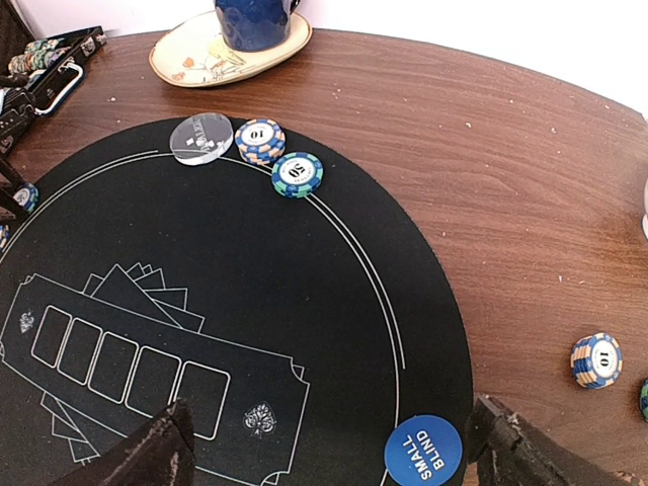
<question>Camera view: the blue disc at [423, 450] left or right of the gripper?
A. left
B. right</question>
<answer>B</answer>
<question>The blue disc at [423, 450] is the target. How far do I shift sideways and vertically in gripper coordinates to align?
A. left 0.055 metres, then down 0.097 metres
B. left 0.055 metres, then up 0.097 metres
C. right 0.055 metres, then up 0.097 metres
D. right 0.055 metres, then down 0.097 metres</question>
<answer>D</answer>
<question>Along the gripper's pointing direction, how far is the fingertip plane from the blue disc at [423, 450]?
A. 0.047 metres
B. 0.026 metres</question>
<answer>A</answer>
